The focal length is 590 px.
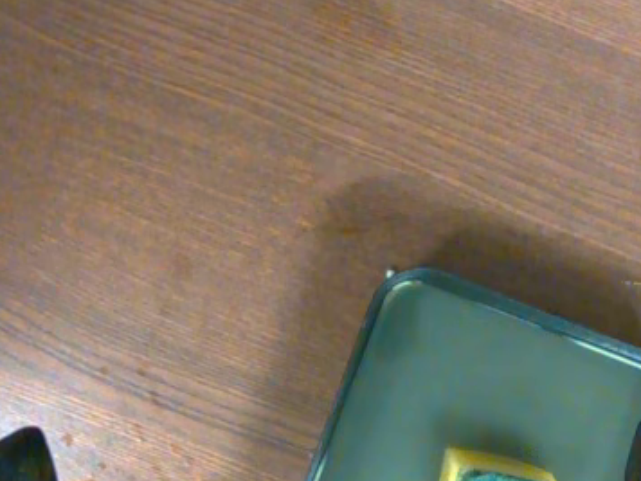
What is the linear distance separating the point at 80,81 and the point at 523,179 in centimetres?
24.7

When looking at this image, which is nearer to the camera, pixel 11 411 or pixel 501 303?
pixel 501 303

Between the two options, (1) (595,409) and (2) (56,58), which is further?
(2) (56,58)

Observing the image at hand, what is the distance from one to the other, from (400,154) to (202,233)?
0.115 meters

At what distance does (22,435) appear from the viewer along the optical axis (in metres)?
0.090

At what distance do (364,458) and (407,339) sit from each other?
6.7cm

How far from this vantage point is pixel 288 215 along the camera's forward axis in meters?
0.317

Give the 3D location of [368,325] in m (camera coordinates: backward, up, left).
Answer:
(-0.300, -0.044, -0.025)

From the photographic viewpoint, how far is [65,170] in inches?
12.78

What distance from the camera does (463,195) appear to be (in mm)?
312

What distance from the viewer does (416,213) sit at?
12.34 inches

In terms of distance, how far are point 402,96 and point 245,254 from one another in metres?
0.120

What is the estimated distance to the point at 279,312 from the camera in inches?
12.43

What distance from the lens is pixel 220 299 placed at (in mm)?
318

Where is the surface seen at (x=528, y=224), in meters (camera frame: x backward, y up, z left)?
(-0.310, 0.009, -0.112)

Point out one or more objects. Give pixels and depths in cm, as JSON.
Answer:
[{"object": "green tray", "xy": [490, 373], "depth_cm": 30.5}]

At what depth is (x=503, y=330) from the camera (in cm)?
30.5
